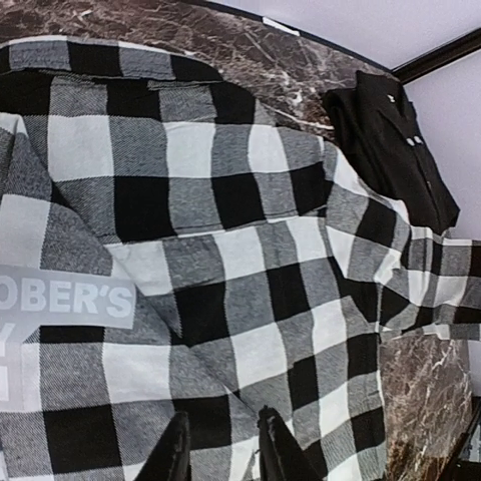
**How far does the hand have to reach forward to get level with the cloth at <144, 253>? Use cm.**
Roughly 11.8 centimeters.

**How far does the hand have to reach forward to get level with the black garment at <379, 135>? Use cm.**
Roughly 30.0 centimeters.

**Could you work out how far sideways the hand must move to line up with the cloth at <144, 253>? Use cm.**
Roughly 4.6 centimeters to the left.

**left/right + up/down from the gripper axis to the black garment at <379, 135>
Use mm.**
Shift 176 millimeters to the right and 55 millimeters up.

